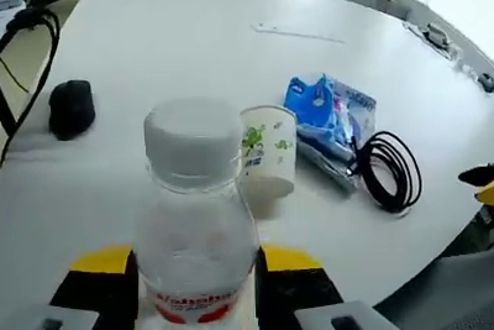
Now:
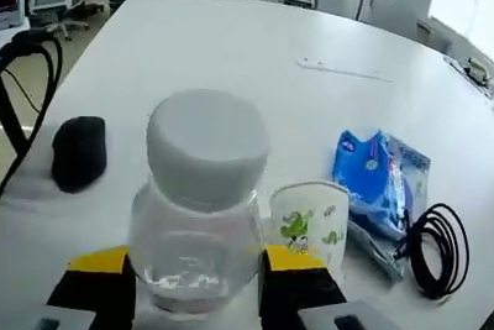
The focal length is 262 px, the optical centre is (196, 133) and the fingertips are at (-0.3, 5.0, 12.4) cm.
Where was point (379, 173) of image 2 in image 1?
[325, 107]
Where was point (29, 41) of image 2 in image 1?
[31, 16]
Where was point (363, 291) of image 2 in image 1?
[320, 202]
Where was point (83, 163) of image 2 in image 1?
[75, 116]
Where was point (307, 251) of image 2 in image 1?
[263, 153]
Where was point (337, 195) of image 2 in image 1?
[284, 115]
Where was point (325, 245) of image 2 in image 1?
[277, 149]
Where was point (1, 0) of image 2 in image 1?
out of view
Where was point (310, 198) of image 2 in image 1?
[262, 116]
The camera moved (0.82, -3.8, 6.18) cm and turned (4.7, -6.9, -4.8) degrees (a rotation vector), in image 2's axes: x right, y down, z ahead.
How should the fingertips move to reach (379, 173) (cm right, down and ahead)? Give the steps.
Same point in image 1: (325, 107)
Lens distortion: too large to triangulate
Estimated depth ≈ 23.8 cm
Right of the camera ≈ 20.5 cm
Down from the camera ≈ 4.5 cm
Offset = (right, down, depth) - fingertips = (20.5, 4.5, 23.8) - (-0.3, 5.0, 12.4) = (20.8, -0.5, 11.4) cm
Between the fingers? no
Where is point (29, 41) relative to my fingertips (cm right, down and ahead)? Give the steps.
Same point in image 1: (31, 16)
Lens distortion: too large to triangulate
Estimated depth ≈ 18.2 cm
Right of the camera ≈ -14.5 cm
Down from the camera ≈ -8.0 cm
Offset = (right, down, depth) - fingertips = (-14.5, -8.0, 18.2) - (-0.3, 5.0, 12.4) = (-14.2, -13.0, 5.8) cm
Between the fingers? no
